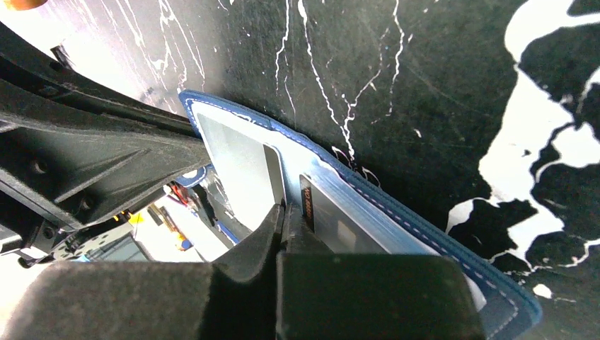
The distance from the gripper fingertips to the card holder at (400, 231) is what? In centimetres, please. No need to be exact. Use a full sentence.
The card holder at (400, 231) lies roughly 7 cm from the fingertips.
